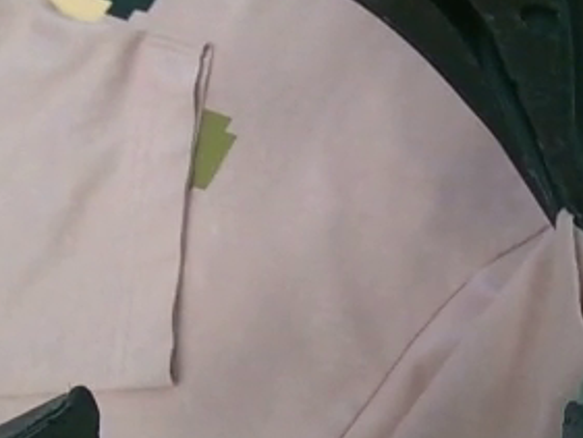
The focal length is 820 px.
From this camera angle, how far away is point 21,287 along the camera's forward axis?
0.346 meters

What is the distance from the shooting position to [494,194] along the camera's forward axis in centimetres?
32.2

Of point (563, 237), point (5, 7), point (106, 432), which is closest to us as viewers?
point (563, 237)

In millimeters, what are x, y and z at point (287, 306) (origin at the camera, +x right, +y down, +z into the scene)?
(-1, 35, 320)

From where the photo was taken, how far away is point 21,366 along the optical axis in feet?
1.083

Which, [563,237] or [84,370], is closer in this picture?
[563,237]

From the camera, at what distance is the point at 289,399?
303 millimetres

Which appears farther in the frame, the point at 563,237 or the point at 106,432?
the point at 106,432

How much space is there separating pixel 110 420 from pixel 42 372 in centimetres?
3.6

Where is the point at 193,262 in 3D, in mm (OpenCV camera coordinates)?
(-39, 19, 337)

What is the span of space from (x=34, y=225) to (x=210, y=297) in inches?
3.42

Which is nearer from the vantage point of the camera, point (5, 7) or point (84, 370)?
point (84, 370)

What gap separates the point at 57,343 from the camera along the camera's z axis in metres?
0.331

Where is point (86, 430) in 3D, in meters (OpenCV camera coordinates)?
(-0.037, 0.038, 0.144)

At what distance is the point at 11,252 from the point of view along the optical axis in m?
0.354

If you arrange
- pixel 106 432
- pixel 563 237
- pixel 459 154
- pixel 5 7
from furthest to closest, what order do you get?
pixel 5 7 > pixel 459 154 > pixel 106 432 > pixel 563 237

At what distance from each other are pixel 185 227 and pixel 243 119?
0.055 m

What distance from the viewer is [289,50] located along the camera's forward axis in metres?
0.374

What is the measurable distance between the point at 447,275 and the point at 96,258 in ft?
0.474

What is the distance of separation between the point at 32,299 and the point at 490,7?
245 millimetres

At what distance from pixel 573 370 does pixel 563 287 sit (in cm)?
2.3

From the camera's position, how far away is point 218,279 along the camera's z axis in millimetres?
331

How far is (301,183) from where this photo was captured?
1.125 feet
